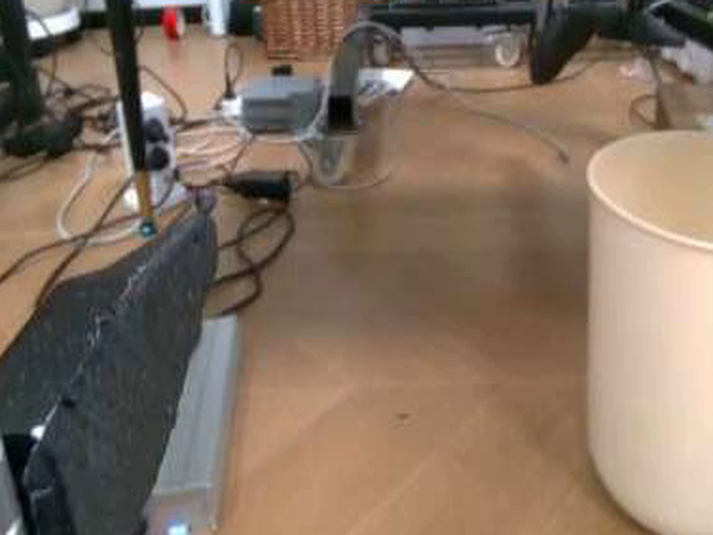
1. How much greater is the camera distance to the surface at column 59, row 54 than to the surface at column 490, row 173 (centimeters)? Leave out the unit.
113
2. How far from the camera would you say the surface at column 253, row 368 is (centimeters)? Leave out the unit.
84
3. How far is the surface at column 564, row 412 from where the picture was taken (centimeters)? Leave out the unit.
72
4. Work out how far the surface at column 65, row 12 is from the camera's viewpoint. Report lengths in centimeters. Leave out the unit.
241
5. So how far away from us is the surface at column 67, row 160 in this picture (centimeters)? Leave out the unit.
148
6. what is distance of the surface at column 156, row 532 to the camera
Report lengths in centimeters. Leave out the unit.
64
